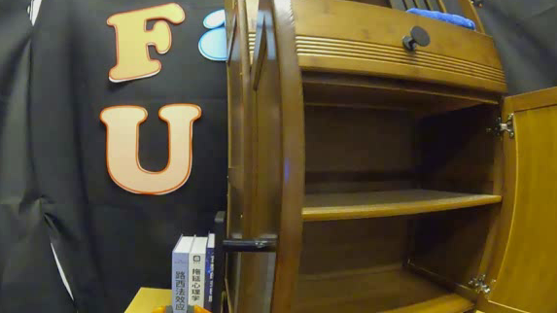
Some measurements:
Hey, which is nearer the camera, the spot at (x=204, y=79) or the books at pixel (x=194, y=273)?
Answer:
the books at pixel (x=194, y=273)
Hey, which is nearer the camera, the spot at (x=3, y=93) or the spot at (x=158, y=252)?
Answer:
the spot at (x=3, y=93)
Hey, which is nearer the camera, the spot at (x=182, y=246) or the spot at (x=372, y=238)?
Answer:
the spot at (x=182, y=246)
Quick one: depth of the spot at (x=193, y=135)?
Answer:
89.6 centimetres
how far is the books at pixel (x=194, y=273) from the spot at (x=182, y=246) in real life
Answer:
7.5 centimetres
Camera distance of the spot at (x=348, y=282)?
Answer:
78.2 centimetres
